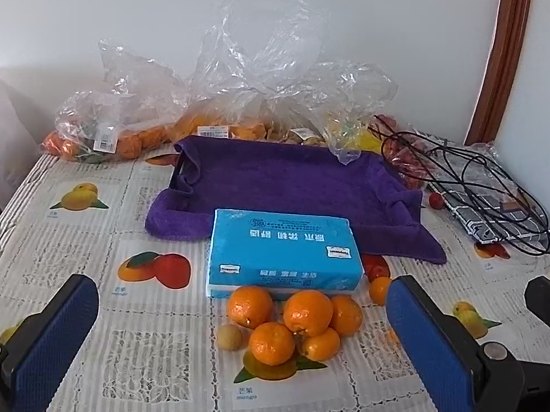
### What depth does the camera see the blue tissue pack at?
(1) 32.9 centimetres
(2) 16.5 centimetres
1

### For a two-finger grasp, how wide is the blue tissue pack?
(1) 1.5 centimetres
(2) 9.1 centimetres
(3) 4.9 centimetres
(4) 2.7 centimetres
2

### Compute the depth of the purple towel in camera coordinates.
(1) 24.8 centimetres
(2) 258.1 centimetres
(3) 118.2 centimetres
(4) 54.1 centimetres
4

